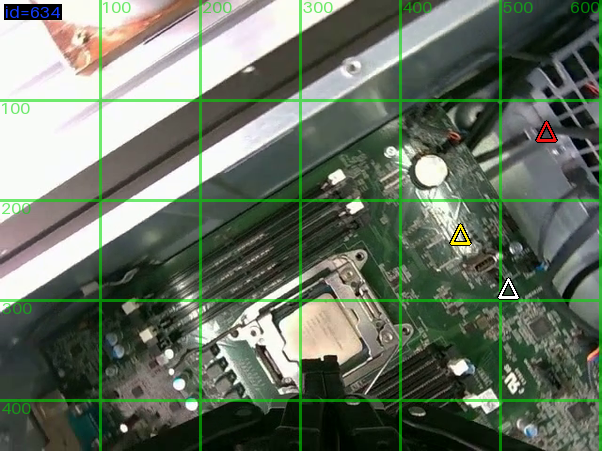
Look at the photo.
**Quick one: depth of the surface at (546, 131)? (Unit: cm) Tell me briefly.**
It's roughly 24 centimetres from the lens.

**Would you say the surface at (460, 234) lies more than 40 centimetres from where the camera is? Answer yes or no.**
No.

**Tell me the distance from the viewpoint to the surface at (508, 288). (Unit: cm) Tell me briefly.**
Its depth is about 24 centimetres.

